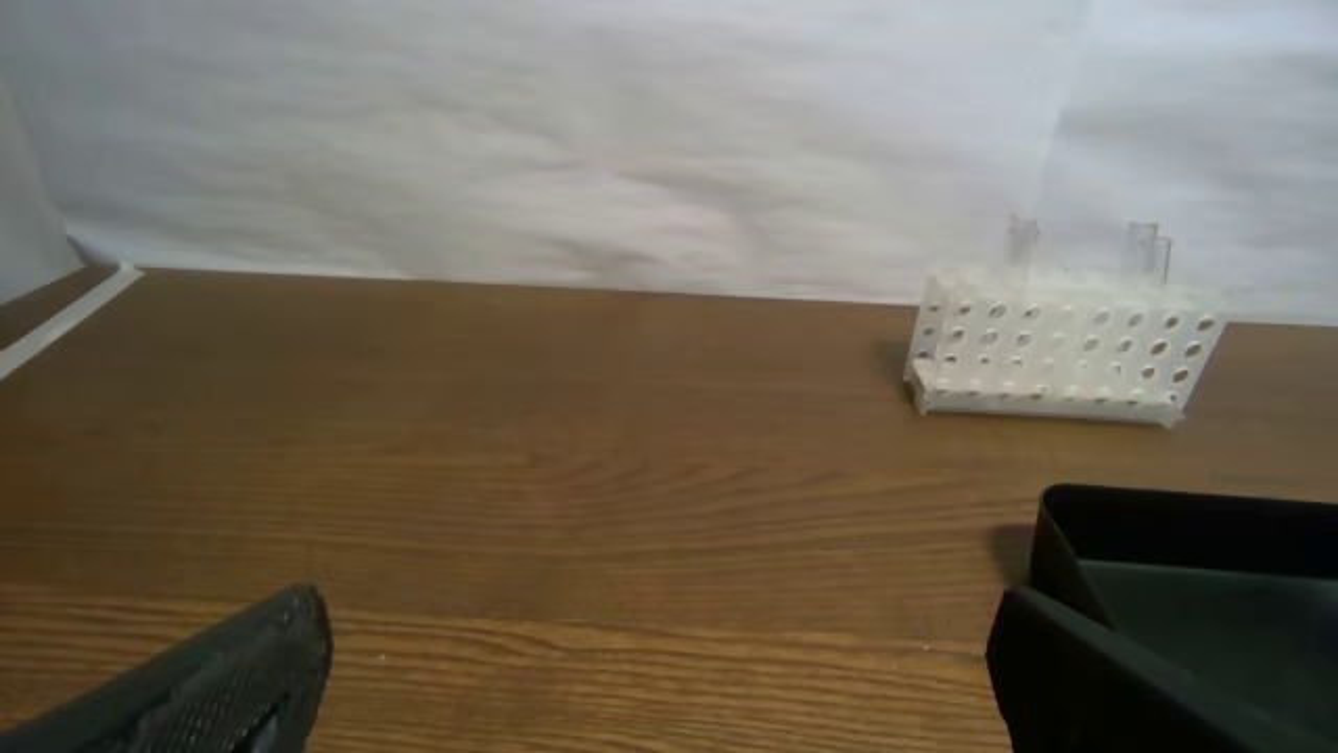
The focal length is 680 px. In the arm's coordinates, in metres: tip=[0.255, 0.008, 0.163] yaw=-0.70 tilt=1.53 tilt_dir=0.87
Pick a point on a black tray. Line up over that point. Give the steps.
Black tray: pixel (1213, 576)
Going straight down, the gripper lands: below the image
Gap right in the image ≈ 0.276 m
Gap up in the image ≈ 0.199 m
Image right, in the arm's axes = (cos(yaw), sin(yaw)) = (cos(-0.70), sin(-0.70)) = (0.765, -0.644)
Image up, in the arm's axes = (-sin(yaw), cos(yaw)) = (0.644, 0.765)
Move = gap right × image right + gap up × image up = 0.276 × (0.765, -0.644) + 0.199 × (0.644, 0.765) = (0.339, -0.026) m
Goal = tip + move = (0.255, 0.008) + (0.339, -0.026) = (0.594, -0.018) m
Length of the move = √(0.339² + (-0.026)²) = 0.340 m
Lined up before the move (within 0.02 m)? 0.340 ≥ 0.02, so no
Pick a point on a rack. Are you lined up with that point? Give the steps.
Rack: pixel (1065, 346)
Going straight down, the gripper lands: below the image
Gap right in the image ≈ 0.252 m
Gap up in the image ≈ 0.347 m
Image right, in the arm's axes = (cos(yaw), sin(yaw)) = (cos(-0.70), sin(-0.70)) = (0.765, -0.644)
Image up, in the arm's axes = (-sin(yaw), cos(yaw)) = (0.644, 0.765)
Move = gap right × image right + gap up × image up = 0.252 × (0.765, -0.644) + 0.347 × (0.644, 0.765) = (0.416, 0.103) m
Goal = tip + move = (0.255, 0.008) + (0.416, 0.103) = (0.671, 0.111) m
Length of the move = √(0.416² + 0.103²) = 0.429 m
Lined up (within 0.02 m)? 0.429 ≥ 0.02, so no
